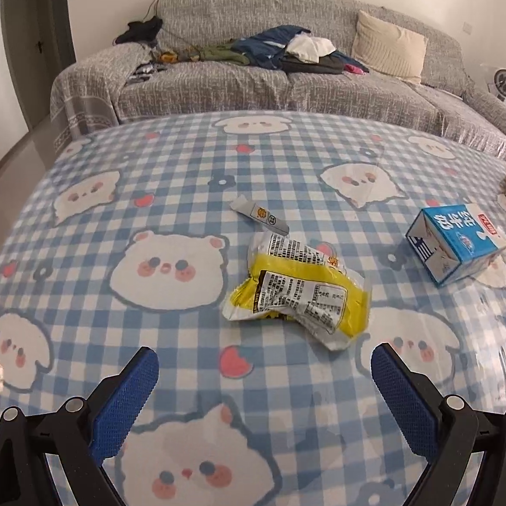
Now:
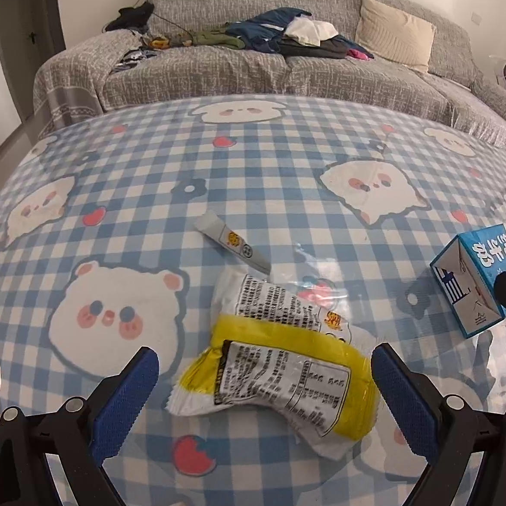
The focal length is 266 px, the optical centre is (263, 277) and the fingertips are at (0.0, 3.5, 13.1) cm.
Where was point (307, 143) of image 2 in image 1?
[310, 150]
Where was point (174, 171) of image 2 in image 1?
[208, 169]
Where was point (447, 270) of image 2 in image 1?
[418, 237]
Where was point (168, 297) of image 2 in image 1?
[214, 252]
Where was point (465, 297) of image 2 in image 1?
[433, 254]
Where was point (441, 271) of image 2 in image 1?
[413, 239]
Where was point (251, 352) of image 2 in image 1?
[279, 279]
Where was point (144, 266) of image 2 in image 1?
[193, 233]
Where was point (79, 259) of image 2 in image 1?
[135, 229]
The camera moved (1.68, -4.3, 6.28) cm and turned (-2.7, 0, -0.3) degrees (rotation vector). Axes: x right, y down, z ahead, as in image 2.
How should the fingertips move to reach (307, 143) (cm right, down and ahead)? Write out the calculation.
Same point in image 1: (310, 150)
Lens distortion: too large to triangulate
Depth ≈ 24.7 cm
Right of the camera ≈ 4.6 cm
Down from the camera ≈ -13.9 cm
From the fingertips = (right, down, depth) - fingertips = (4.6, -13.9, 24.7) - (0.0, 3.5, 13.1) = (4.6, -17.4, 11.6) cm
Would closing now pinch that exact spot? no
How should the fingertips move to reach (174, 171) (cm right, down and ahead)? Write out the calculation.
Same point in image 1: (208, 169)
Lens distortion: too large to triangulate
Depth ≈ 21.5 cm
Right of the camera ≈ -7.9 cm
Down from the camera ≈ -9.5 cm
From the fingertips = (right, down, depth) - fingertips = (-7.9, -9.5, 21.5) - (0.0, 3.5, 13.1) = (-7.9, -13.0, 8.4) cm
Would closing now pinch that exact spot? no
